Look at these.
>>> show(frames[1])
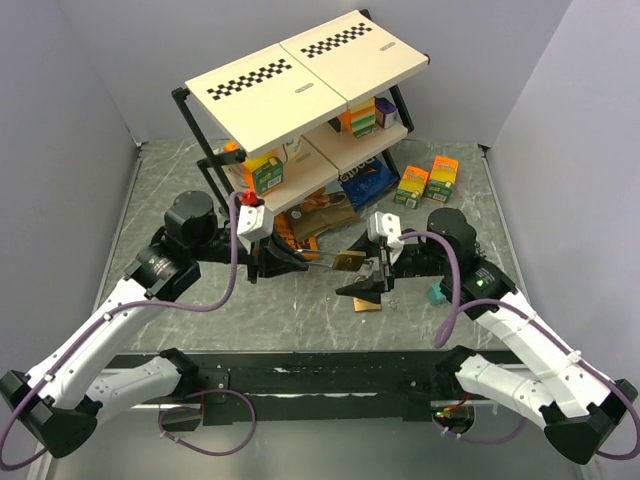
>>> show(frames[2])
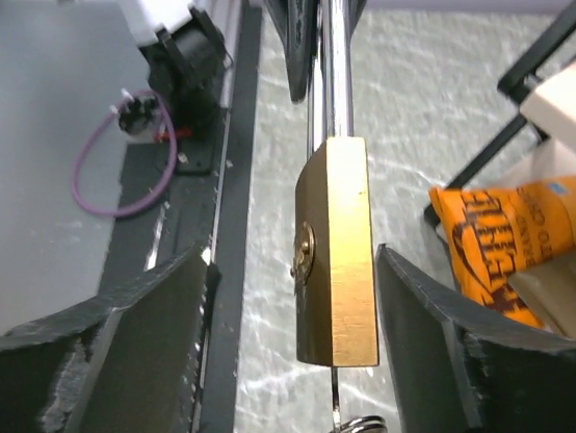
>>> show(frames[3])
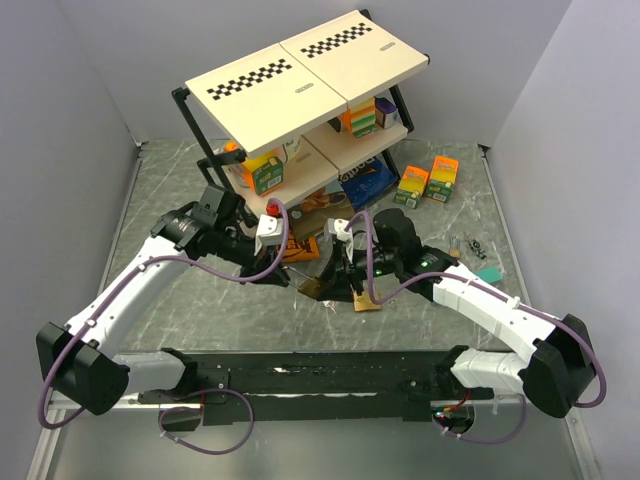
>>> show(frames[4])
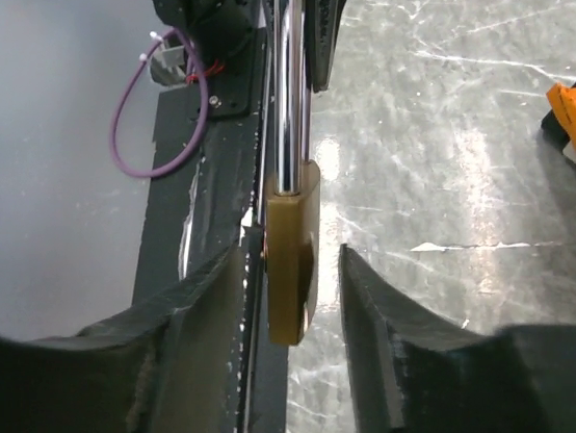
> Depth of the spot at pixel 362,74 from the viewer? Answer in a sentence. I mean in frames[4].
The spot at pixel 362,74 lies at roughly 15.8 inches from the camera.
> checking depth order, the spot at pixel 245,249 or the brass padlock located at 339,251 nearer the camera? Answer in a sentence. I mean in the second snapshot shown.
For the spot at pixel 245,249 versus the brass padlock located at 339,251, closer to the camera is the brass padlock located at 339,251.
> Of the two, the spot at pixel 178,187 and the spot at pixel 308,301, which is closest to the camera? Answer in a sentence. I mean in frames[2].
Of the spot at pixel 178,187 and the spot at pixel 308,301, the lower depth value goes to the spot at pixel 308,301.
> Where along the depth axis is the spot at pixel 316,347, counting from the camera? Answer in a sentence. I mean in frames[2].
The spot at pixel 316,347 sits 3.5 inches from the camera.
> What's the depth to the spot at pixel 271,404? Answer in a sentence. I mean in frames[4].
In camera coordinates, the spot at pixel 271,404 has a depth of 13.0 inches.
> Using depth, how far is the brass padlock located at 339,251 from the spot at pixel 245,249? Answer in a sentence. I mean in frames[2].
The segment joining the brass padlock located at 339,251 and the spot at pixel 245,249 has a length of 15.8 inches.
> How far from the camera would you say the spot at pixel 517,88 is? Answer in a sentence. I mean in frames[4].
The camera is separated from the spot at pixel 517,88 by 13.6 inches.
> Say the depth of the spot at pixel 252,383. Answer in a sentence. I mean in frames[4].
Along the camera's viewing axis, the spot at pixel 252,383 is 13.5 inches out.
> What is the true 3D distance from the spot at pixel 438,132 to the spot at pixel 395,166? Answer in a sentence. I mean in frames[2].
The distance from the spot at pixel 438,132 to the spot at pixel 395,166 is 3.5 inches.
